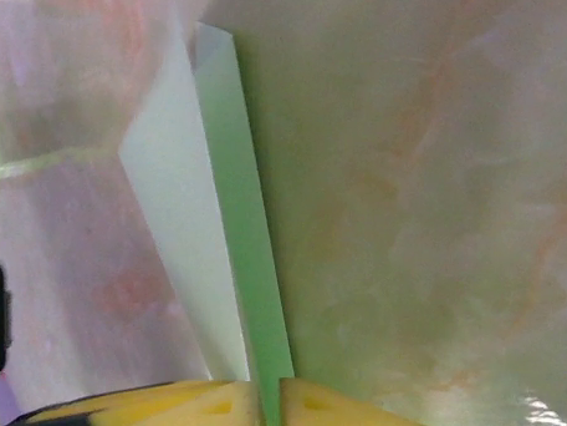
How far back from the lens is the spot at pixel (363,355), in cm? 11.5 centimeters from the camera.
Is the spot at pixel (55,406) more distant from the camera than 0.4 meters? no
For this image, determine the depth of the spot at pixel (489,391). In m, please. 0.093 meters from the camera.
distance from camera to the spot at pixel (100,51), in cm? About 16.6 centimeters.
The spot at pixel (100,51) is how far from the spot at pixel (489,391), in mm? They're about 155 millimeters apart.
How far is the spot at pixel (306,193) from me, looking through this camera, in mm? Depth: 113 millimeters.
